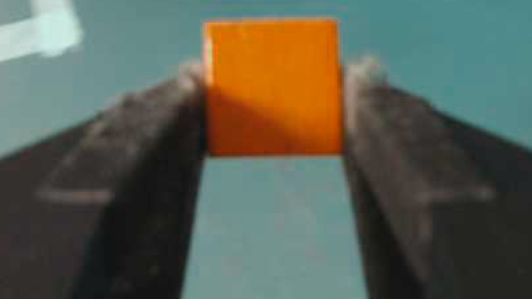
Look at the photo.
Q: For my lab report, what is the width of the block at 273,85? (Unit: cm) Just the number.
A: 2.4
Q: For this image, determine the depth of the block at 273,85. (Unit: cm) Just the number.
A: 15.2
